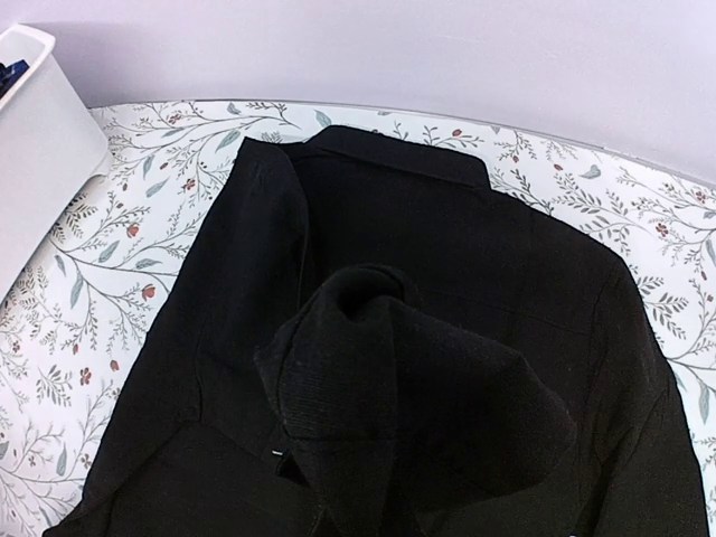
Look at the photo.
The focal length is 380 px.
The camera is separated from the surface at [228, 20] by 298 mm.
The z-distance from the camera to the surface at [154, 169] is 359 mm.
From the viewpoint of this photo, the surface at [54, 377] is 280 mm away.
